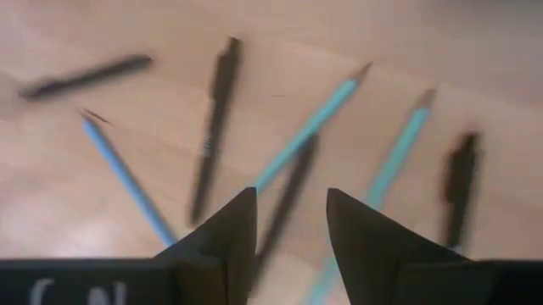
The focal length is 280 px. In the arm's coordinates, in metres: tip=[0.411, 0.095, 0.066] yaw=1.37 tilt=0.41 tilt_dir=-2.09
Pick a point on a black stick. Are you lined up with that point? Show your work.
Black stick: at (288, 196)
Going straight down, the gripper lands at: (330, 155)
Gap right in the image ≈ -0.027 m
Gap up in the image ≈ -0.032 m
Image right, in the arm's axes = (cos(yaw), sin(yaw)) = (cos(1.37), sin(1.37)) = (0.199, 0.980)
Image up, in the arm's axes = (-sin(yaw), cos(yaw)) = (-0.980, 0.199)
Move = gap right × image right + gap up × image up = -0.027 × (0.199, 0.980) + (-0.032) × (-0.980, 0.199) = (0.026, -0.033) m
New position = tip + move = (0.411, 0.095) + (0.026, -0.033) = (0.437, 0.062) m
Distance to move = √(0.026² + (-0.033)²) = 0.042 m
Lined up (within 0.02 m)? 0.042 ≥ 0.02, so no
